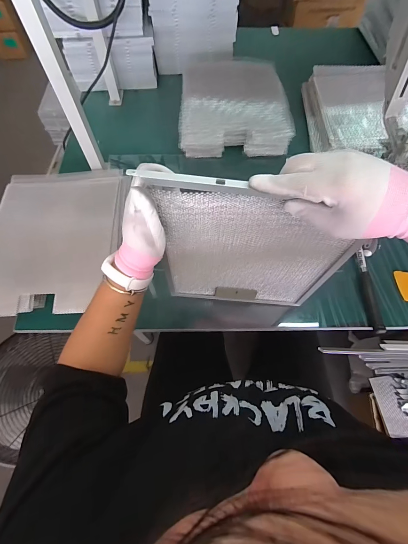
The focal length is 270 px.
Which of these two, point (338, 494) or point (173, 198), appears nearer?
point (338, 494)

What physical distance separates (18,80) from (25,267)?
5.885 ft

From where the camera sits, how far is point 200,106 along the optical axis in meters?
0.716

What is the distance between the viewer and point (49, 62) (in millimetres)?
483

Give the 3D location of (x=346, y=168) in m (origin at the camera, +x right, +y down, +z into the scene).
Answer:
(0.125, -0.091, 0.239)

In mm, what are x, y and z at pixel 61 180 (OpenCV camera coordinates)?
(-353, -227, 672)

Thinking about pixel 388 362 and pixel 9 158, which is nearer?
pixel 388 362

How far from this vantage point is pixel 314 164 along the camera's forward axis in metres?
0.254

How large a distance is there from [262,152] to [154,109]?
0.441m

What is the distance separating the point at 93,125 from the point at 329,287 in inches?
42.30

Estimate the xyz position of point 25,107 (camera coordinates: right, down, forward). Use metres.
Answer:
(-1.118, -1.027, 1.700)

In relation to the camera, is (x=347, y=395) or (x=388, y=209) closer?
(x=388, y=209)

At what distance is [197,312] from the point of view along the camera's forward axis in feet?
2.328

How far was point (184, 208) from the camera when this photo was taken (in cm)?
32.0

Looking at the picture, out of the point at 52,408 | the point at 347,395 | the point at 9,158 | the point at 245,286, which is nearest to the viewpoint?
the point at 52,408

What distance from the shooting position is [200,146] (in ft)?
2.320

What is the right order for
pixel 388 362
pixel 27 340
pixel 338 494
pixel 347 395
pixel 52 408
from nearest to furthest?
pixel 338 494
pixel 52 408
pixel 388 362
pixel 27 340
pixel 347 395

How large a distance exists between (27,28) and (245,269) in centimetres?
53.2

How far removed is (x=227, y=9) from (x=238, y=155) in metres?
0.411

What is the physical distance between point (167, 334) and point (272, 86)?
0.749 meters

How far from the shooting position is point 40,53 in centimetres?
47.2

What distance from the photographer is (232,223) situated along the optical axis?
13.49 inches

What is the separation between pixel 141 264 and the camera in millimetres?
335
